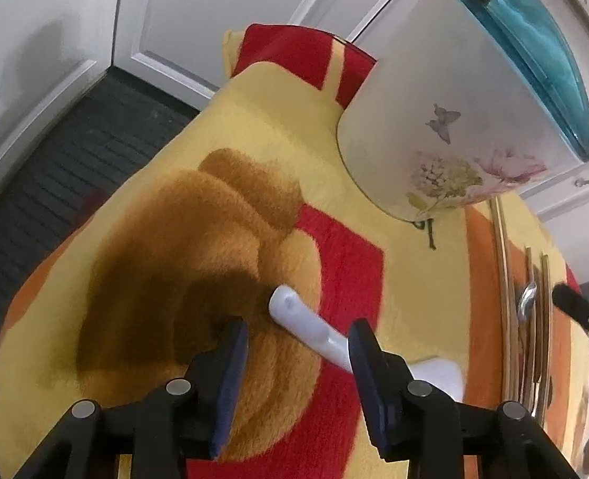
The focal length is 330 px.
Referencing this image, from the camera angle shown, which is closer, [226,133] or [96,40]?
[226,133]

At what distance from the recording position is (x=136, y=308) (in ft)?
0.355

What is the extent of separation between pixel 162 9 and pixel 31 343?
0.629 m

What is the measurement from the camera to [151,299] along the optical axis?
0.112m

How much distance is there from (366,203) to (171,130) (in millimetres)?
641

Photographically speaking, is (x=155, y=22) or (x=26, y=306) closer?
(x=26, y=306)

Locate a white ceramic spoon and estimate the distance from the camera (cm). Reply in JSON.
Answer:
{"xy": [309, 325], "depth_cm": 13.4}

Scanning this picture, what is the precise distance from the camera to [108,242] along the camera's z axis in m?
0.113

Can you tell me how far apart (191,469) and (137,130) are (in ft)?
2.339

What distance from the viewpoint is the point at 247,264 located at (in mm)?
135

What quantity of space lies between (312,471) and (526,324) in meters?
0.230

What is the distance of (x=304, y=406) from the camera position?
124 mm

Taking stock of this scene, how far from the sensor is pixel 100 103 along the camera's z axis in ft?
2.018

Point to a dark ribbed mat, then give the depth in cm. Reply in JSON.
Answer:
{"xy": [54, 181], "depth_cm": 52.2}

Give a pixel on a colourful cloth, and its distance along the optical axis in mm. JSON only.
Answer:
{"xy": [175, 201], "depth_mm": 130}

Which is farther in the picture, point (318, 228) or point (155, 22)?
point (155, 22)

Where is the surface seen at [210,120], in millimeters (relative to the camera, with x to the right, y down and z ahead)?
(-42, -60, 152)

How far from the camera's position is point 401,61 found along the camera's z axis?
12.5 cm

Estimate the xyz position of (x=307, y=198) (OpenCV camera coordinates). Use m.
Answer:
(0.007, -0.020, 0.161)

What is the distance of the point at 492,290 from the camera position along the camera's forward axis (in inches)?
8.51
